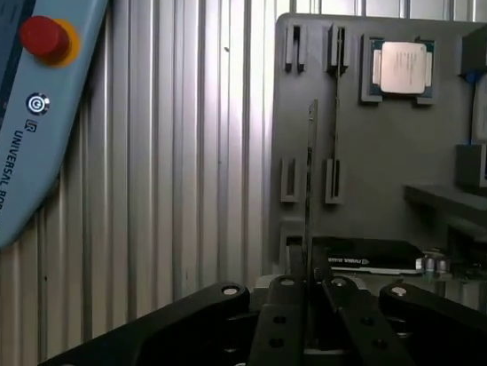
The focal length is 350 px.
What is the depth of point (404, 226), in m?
0.307
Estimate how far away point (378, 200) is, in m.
0.305
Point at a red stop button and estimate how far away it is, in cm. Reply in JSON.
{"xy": [44, 38], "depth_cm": 24.8}
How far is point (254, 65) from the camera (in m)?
0.308
